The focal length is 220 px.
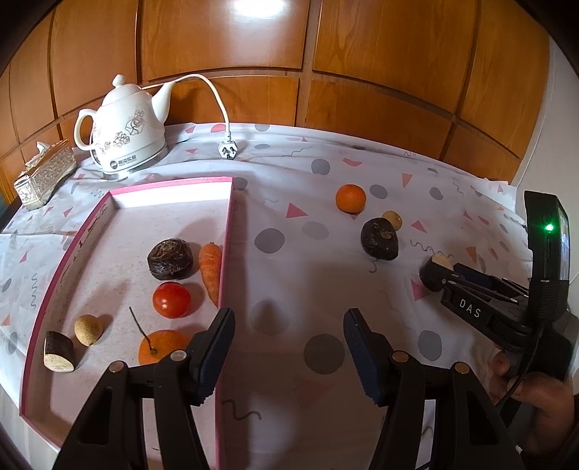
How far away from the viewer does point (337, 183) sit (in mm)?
337

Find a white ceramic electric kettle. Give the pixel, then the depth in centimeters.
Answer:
[126,135], 28.1 centimeters

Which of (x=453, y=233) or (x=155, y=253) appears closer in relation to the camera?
(x=155, y=253)

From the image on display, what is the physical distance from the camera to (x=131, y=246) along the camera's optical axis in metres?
0.20

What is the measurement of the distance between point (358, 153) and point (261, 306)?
380 millimetres

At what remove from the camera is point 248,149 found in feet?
1.32

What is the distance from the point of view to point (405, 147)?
0.47m

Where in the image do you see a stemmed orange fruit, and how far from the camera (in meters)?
(159, 347), 0.104 meters

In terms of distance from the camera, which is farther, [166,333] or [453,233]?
[453,233]

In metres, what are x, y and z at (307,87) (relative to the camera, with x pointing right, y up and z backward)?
(0.039, 0.318, -0.403)

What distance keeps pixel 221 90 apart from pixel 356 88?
0.29m

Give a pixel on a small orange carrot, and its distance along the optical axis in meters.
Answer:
(211, 270), 0.173 meters

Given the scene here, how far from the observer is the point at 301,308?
175mm

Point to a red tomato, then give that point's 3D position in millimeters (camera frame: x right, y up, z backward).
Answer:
(172,300), at (-85, -46, -141)

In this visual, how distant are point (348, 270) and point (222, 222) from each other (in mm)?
143

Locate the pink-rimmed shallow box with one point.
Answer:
(226, 246)

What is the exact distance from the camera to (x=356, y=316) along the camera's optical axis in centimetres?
10.1

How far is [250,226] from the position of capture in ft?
0.79

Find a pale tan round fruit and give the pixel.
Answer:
[88,329]

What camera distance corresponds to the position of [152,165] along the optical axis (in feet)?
1.16

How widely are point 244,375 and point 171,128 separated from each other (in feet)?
1.67

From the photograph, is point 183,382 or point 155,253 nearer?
point 183,382

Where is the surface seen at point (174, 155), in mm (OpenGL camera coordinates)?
(-219, 157, -372)
